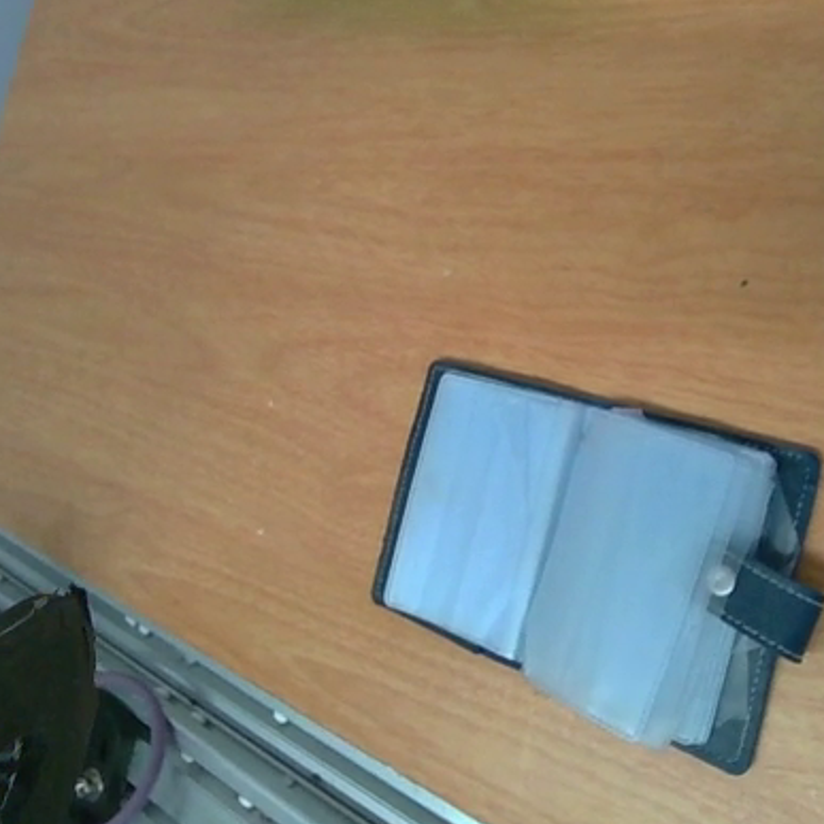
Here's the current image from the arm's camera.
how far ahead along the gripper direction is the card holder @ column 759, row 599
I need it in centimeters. 12.1 centimeters
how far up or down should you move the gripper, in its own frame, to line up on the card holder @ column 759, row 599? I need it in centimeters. Down 10.6 centimeters
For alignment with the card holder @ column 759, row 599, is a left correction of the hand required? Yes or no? No
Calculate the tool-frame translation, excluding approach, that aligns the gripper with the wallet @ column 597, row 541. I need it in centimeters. Right 4.1 centimeters and down 11.1 centimeters
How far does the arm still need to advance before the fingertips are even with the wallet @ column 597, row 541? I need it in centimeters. 15.4 centimeters
